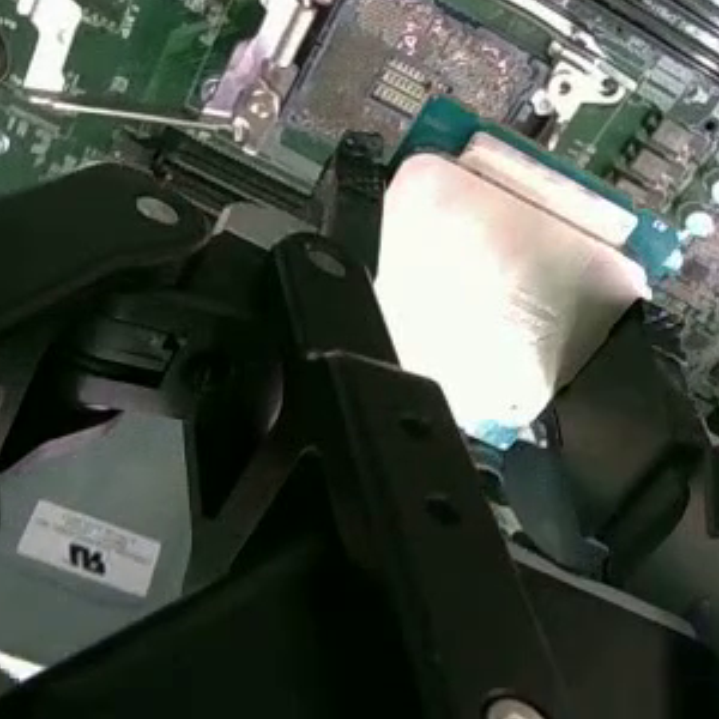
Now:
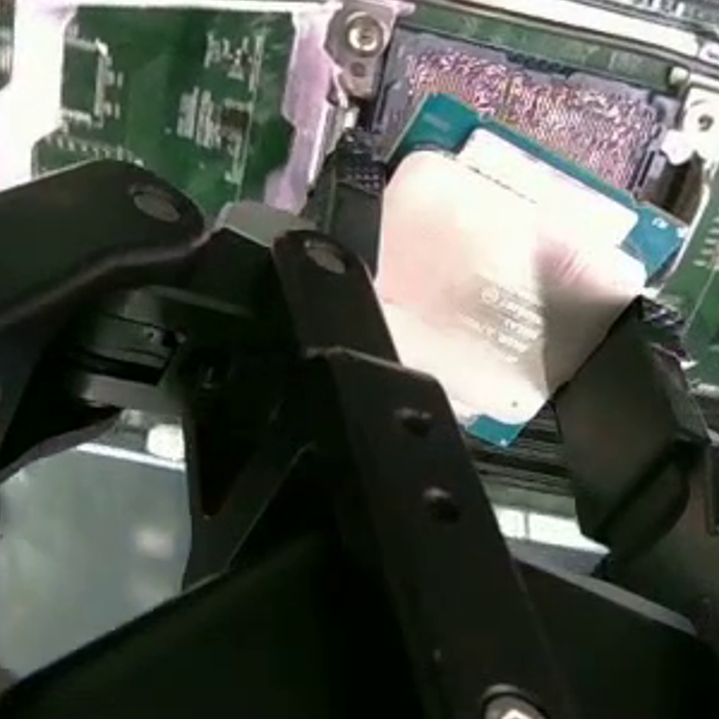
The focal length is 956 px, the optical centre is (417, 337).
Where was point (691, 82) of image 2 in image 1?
[562, 56]
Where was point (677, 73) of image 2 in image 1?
[554, 46]
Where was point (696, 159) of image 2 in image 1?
[553, 114]
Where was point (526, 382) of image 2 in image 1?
moved
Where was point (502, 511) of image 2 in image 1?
hidden
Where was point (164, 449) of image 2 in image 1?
hidden
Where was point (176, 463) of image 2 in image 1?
hidden
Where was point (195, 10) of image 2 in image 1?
out of view
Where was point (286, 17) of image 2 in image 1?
out of view
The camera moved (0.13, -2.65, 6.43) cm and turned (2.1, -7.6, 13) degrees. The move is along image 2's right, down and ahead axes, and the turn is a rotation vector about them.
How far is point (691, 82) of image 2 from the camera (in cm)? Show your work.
Match in image 1: (562, 56)
Lens distortion: small
Without the rotation = (562, 56) rotated by (-2.1, 7.6, -13) degrees = (627, 47)
Shift in x = 627 - 691 = -64 px
Pixels from centre = 627 - 417 = 210 px
Depth = (focal length * move right - pixels from centre * move ahead) / shift = (956 * 0.13 - 210 * 6.43) / (-64) = (124.28 - 1350.3) / (-64) = -1226.02 / (-64) = 19.2 cm
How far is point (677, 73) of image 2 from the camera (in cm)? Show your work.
Match in image 1: (554, 46)
Lens distortion: small
Without the rotation = (554, 46) rotated by (-2.1, 7.6, -13) degrees = (616, 39)
Shift in x = 616 - 677 = -61 px
Pixels from centre = 616 - 417 = 199 px
Depth = (focal length * move right - pixels from centre * move ahead) / shift = (956 * 0.13 - 199 * 6.43) / (-61) = (124.28 - 1279.57) / (-61) = -1155.29 / (-61) = 18.9 cm
